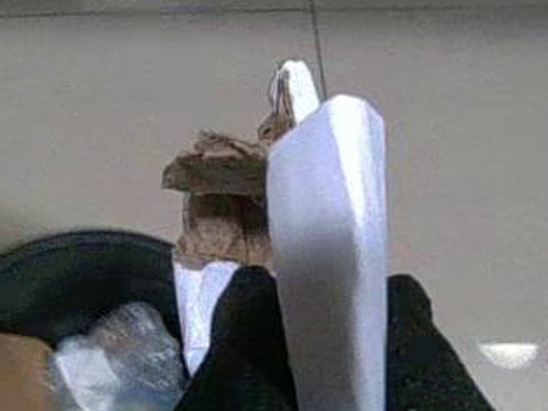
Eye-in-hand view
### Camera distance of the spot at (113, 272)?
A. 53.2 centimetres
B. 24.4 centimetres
A

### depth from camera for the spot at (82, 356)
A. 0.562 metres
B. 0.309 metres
A

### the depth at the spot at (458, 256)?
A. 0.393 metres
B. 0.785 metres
B

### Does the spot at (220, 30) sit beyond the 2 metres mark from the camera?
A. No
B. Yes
A

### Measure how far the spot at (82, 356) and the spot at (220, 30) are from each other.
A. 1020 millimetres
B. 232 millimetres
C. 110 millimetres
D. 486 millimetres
D

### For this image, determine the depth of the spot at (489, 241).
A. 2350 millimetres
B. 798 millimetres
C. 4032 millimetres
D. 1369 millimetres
B

